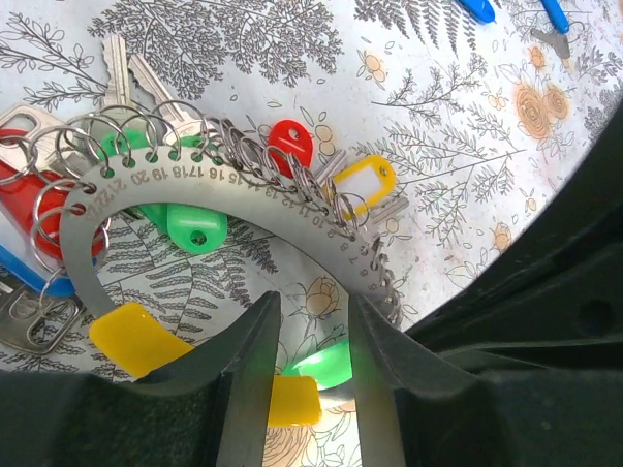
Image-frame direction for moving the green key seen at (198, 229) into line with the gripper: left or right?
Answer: right
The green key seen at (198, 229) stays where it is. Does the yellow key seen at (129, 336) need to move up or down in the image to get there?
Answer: up
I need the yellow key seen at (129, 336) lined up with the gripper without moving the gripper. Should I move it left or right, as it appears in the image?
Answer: right
